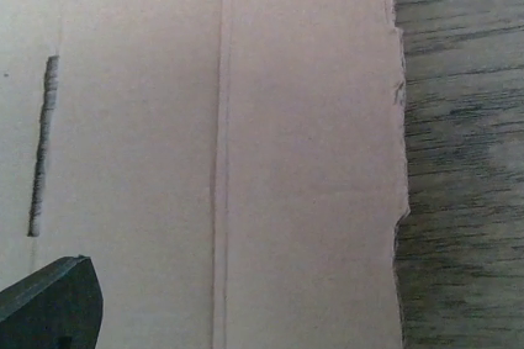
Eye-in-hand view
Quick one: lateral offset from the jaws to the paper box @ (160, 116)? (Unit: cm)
4.7 to the left
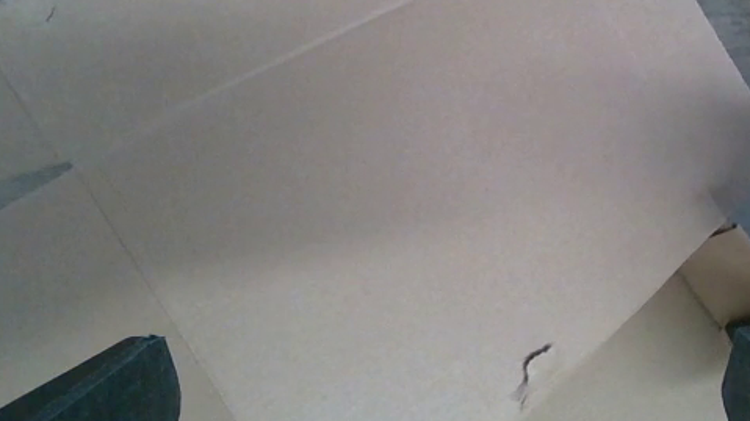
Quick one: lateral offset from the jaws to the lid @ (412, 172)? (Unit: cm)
1.5 to the left
